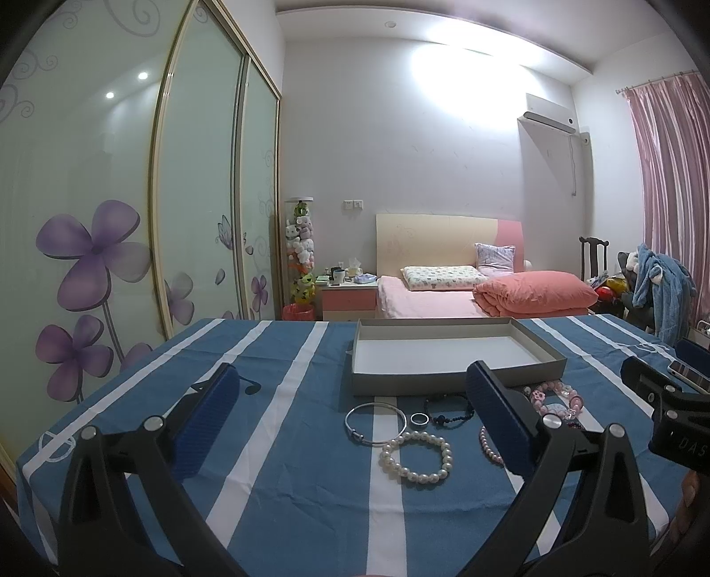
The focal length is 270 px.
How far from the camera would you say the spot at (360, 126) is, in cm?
Approx. 221.3 cm

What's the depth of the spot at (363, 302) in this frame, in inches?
Approx. 86.1 in

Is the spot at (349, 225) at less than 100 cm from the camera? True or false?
False

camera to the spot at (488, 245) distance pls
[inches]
Approx. 89.6 in

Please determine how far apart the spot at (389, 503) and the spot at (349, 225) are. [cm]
Approx. 236.2 cm

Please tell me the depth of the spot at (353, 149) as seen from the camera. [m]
Approx. 2.264 m

